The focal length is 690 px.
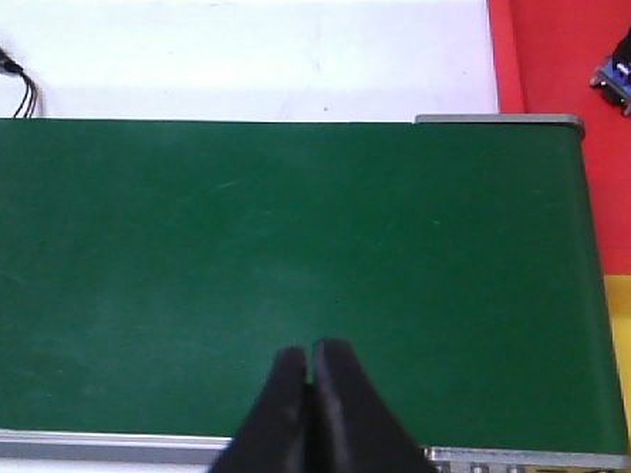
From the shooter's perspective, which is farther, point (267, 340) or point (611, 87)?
point (611, 87)

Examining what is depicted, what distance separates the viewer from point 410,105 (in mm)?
410

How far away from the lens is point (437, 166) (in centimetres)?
31.6

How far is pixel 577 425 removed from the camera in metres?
0.263

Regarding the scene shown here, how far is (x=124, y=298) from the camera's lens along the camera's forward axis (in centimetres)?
30.0

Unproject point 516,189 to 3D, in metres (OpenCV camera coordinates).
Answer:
(0.089, -0.021, 0.308)

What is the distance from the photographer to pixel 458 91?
0.414 metres

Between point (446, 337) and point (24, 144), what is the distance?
21.8 centimetres

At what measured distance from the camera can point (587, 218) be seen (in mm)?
301

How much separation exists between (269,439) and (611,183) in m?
0.340

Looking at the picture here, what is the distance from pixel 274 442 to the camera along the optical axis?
0.084m

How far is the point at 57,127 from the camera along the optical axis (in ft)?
1.112

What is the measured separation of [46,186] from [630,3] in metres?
0.362

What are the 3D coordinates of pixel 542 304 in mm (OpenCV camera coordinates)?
(92, 28, 285)

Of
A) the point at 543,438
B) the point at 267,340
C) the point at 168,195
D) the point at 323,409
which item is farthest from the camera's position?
the point at 168,195

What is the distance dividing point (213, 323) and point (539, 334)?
13.2cm

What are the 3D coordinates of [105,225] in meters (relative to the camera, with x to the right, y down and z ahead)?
(-0.095, -0.005, 0.316)

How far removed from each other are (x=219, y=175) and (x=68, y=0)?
0.748 feet

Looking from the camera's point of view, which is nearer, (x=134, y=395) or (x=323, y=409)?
(x=323, y=409)

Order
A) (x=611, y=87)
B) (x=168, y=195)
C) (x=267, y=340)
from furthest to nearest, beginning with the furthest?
(x=611, y=87) → (x=168, y=195) → (x=267, y=340)

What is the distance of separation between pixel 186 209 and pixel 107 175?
4.4 cm

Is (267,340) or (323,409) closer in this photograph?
(323,409)

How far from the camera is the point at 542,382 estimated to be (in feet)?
0.889
